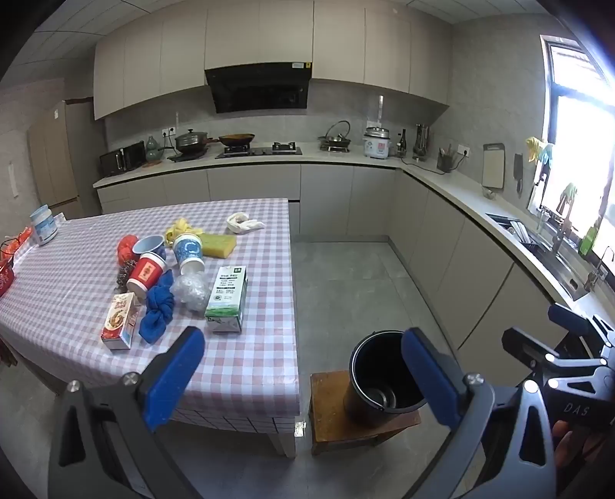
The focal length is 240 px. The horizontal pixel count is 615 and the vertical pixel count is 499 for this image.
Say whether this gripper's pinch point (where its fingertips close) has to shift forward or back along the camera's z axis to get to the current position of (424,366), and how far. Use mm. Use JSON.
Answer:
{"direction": "back", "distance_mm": 47}

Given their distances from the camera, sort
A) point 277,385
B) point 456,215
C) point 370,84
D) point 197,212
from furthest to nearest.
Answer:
point 370,84 > point 456,215 > point 197,212 > point 277,385

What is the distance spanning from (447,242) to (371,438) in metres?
1.174

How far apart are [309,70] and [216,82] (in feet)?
2.601

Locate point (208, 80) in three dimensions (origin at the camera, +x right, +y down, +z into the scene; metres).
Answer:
(-0.769, -1.525, 1.427)

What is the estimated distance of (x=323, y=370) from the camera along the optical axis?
3.815 ft

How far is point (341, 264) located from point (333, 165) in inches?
31.92

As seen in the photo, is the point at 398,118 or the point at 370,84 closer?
the point at 370,84

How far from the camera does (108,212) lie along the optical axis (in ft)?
5.823

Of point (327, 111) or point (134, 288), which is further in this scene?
point (327, 111)

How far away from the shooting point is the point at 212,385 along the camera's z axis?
270mm

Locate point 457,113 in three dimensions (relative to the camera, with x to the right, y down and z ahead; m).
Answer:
(1.430, -1.350, 1.459)

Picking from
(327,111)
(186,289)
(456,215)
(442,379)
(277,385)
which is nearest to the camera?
(442,379)

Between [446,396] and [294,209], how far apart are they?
197.1cm

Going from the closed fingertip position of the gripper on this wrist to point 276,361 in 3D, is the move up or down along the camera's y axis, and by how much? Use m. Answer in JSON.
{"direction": "down", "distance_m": 0.106}

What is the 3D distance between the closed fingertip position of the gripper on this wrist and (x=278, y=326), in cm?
24.4

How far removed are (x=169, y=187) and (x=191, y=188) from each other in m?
0.212

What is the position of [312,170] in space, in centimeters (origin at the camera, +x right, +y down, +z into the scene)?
(9.8, -72.2, 175.9)

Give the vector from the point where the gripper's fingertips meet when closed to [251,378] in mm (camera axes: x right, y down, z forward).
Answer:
(-65, 123, 154)

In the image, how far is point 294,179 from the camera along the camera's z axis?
179.7 centimetres

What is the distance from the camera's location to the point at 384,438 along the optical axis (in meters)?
0.722

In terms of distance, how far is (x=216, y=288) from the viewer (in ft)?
1.225

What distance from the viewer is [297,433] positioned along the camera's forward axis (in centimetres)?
87.8

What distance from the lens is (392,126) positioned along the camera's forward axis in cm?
200.8

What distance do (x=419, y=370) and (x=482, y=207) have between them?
1433 mm

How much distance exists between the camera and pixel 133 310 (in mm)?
340
